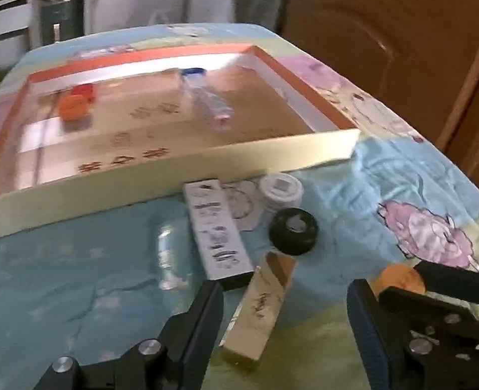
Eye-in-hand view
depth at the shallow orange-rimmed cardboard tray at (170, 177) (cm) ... 19.9
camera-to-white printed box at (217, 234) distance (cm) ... 17.6
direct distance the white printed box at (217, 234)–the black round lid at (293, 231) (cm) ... 4.5
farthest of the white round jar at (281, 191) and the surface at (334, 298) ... white round jar at (281, 191)
